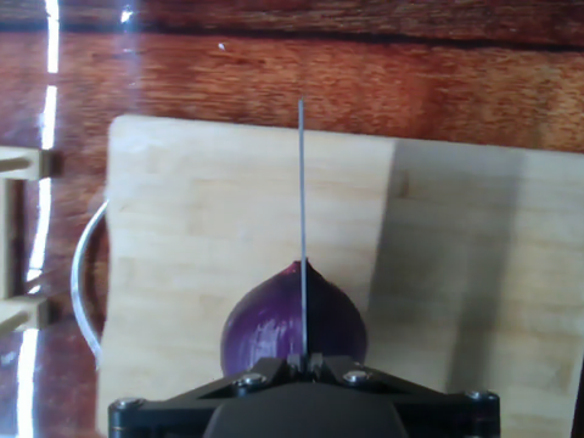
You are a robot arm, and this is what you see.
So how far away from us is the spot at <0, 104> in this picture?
Maybe 40.9 centimetres.
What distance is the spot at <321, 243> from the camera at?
Around 37.5 centimetres.
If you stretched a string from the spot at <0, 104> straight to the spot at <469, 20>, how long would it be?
Looks like 33.5 centimetres.
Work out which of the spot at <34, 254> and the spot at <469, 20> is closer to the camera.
Closer: the spot at <469, 20>
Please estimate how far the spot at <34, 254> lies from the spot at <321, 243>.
Just about 21.8 centimetres.
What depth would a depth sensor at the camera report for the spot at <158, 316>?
39.8 centimetres from the camera.
